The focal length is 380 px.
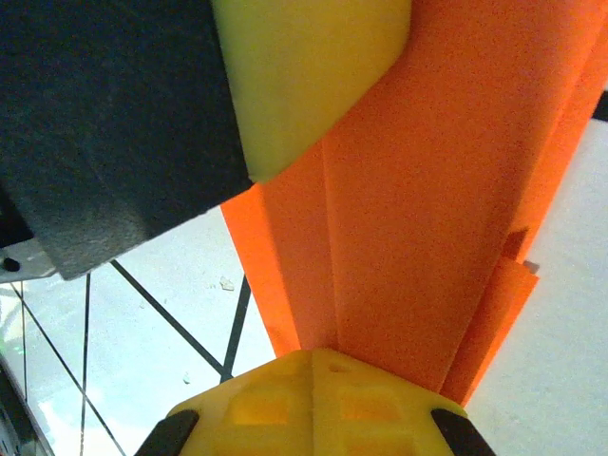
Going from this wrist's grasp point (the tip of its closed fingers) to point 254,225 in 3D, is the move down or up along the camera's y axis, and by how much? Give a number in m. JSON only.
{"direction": "up", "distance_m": 0.036}

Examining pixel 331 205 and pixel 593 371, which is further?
pixel 331 205

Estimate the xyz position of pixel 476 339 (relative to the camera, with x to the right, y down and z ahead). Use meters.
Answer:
(0.032, 0.020, 0.068)

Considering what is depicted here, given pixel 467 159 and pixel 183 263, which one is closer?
pixel 467 159

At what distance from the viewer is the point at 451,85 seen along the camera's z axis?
0.061 metres

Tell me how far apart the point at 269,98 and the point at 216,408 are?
2.05 inches

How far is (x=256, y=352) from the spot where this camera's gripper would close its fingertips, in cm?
2.3

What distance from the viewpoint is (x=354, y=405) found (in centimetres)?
7.0

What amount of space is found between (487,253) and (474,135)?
20mm

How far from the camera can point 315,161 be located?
8.3 centimetres

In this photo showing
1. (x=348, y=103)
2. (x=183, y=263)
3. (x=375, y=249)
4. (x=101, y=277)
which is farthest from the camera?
(x=101, y=277)

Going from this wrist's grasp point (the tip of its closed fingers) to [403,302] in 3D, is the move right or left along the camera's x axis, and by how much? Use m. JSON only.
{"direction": "right", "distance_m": 0.018}

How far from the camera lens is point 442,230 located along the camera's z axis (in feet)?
0.220

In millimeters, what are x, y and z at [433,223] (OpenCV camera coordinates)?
(24, -2, 68)

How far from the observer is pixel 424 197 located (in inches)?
2.67

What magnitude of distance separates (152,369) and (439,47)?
0.499ft

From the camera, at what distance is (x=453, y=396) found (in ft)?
0.238

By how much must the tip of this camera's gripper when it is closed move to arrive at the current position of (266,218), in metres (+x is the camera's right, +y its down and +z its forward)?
(-0.012, -0.038, 0.003)

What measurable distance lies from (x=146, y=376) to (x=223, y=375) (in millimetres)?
56

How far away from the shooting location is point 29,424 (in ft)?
0.987

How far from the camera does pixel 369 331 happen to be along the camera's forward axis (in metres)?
0.081

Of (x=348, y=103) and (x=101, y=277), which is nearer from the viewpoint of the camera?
(x=348, y=103)

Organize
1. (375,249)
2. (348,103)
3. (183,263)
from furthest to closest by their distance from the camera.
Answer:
(183,263) → (375,249) → (348,103)

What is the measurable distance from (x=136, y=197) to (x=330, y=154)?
1.67 inches

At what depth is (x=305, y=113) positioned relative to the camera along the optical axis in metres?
0.049

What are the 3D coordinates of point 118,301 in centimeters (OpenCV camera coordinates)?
(-8.1, 3.1, 16.4)
